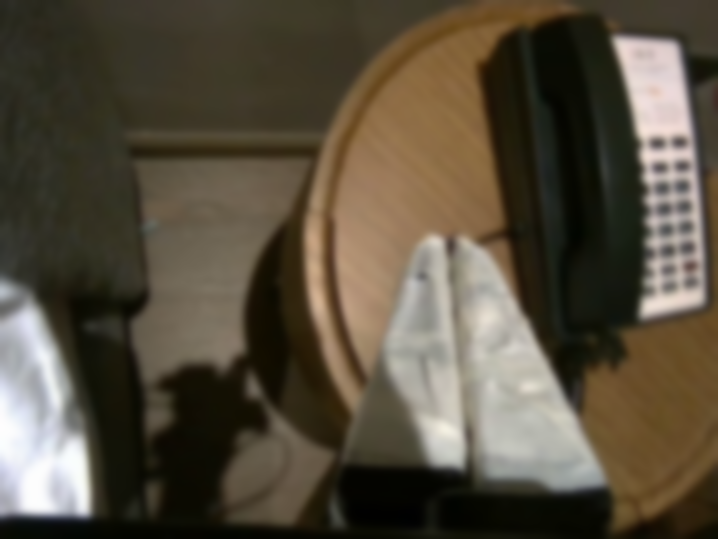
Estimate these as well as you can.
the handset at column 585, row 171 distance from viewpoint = 29.5 centimetres
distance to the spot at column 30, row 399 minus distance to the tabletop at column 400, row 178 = -10.6 centimetres
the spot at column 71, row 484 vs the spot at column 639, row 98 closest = the spot at column 71, row 484
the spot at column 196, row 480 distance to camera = 85.9 centimetres
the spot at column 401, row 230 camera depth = 34.4 centimetres
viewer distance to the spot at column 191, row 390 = 85.9 centimetres
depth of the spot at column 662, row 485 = 36.5 centimetres
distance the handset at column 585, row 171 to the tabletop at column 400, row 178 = 12.1 centimetres
